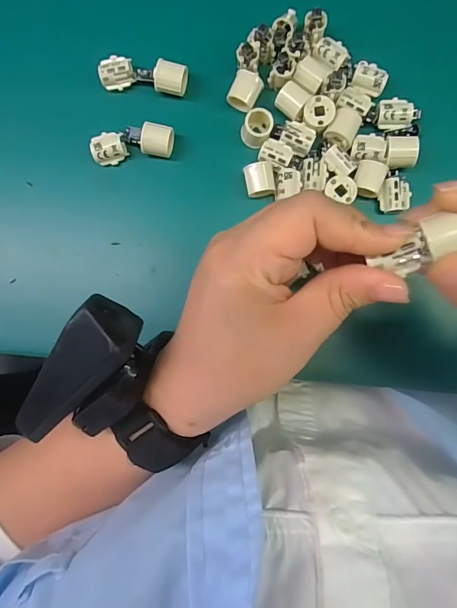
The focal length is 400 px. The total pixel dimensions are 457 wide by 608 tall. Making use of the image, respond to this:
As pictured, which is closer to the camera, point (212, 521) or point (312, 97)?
point (212, 521)

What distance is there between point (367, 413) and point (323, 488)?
11.2 cm

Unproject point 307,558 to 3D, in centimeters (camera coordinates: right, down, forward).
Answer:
(2.9, 9.2, 14.4)

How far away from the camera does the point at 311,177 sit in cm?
26.3

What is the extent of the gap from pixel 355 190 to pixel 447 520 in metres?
0.187

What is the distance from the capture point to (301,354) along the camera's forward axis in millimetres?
169

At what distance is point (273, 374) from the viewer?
6.60 inches

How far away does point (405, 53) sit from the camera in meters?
0.314

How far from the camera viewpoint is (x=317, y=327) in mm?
166

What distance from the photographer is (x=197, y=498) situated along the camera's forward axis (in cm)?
16.1

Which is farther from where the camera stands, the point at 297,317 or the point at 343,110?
the point at 343,110

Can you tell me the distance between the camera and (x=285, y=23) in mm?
255

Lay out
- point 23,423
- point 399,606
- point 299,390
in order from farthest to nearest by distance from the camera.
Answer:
1. point 299,390
2. point 23,423
3. point 399,606

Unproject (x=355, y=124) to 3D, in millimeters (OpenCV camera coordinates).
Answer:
(83, -118, 261)

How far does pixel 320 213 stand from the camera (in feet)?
0.481

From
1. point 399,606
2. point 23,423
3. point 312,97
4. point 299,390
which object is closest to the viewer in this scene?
point 399,606

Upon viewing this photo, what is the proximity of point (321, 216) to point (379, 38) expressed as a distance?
262 mm

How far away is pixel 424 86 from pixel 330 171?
12.9cm

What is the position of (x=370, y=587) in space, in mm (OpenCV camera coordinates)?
(50, 101, 141)

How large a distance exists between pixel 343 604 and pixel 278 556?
26mm

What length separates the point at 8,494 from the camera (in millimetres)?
219

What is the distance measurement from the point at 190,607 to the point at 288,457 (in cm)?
7.4

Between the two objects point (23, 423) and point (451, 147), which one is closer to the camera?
point (23, 423)
